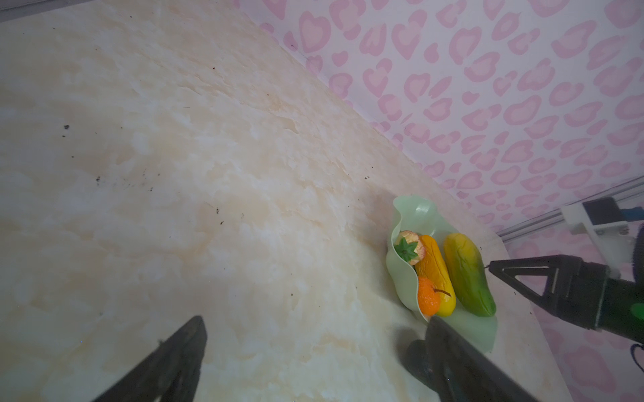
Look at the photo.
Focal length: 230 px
The lateral offset of the pale green bowl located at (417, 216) from the gripper fingertips is 19 centimetres right.
Relative to my fingers, the orange is on my right.
As far as I can tell, the orange is 31 centimetres from the camera.
In the gripper's forward direction, the gap from the tips to the pale green bowl measures 28 centimetres.
